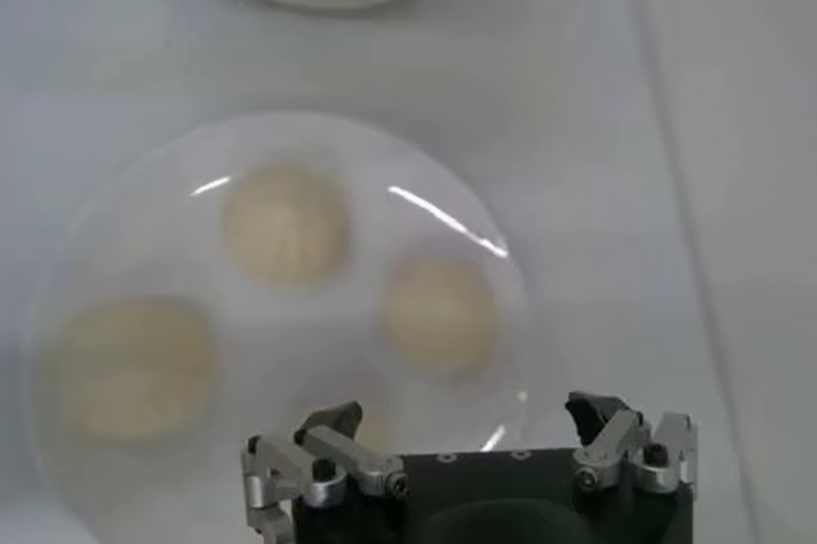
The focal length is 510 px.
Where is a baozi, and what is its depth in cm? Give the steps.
Location: (439, 313)
Edge pixels: (382, 315), (495, 315)
Size in the image = 495 − 382 = 113 px
Actual size ≈ 8.8 cm
Depth = focal length × actual size ÷ size in the image = 510 × 8.8 ÷ 113 = 39.7 cm
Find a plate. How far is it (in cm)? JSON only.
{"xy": [115, 216], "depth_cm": 31.0}
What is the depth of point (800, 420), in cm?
41.4
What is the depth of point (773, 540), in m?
0.431
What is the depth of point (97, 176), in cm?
32.1
